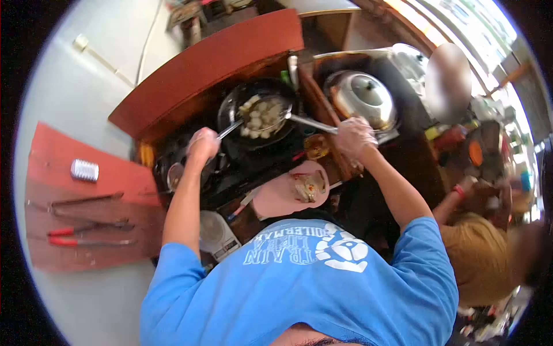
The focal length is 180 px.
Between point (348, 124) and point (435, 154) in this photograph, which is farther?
point (435, 154)

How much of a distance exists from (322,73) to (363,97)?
0.608ft

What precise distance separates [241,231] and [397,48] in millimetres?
1334

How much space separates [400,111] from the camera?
646mm

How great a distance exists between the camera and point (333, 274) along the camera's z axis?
228mm

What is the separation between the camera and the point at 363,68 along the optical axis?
58.2 cm

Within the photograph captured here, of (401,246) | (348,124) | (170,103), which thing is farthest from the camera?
(170,103)

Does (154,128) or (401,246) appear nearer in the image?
(401,246)

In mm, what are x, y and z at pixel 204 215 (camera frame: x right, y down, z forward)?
(-350, 159, 697)

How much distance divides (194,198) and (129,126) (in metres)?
0.586

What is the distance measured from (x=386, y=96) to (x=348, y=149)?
0.379 meters

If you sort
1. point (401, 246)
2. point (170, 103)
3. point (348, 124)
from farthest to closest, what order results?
point (170, 103)
point (348, 124)
point (401, 246)

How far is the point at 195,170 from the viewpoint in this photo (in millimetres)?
413

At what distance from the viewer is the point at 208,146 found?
1.456 feet

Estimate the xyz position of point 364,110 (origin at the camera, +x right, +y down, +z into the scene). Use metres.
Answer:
(0.325, -0.282, 0.643)

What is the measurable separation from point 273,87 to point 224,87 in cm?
20.1

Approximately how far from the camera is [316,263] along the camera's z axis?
26.2cm

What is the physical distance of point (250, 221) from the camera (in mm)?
762

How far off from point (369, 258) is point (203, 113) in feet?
2.498

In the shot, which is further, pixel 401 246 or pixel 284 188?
pixel 284 188

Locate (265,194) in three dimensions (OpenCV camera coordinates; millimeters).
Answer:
(-89, 69, 772)

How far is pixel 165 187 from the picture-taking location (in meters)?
0.651

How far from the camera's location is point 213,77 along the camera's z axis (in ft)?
1.955
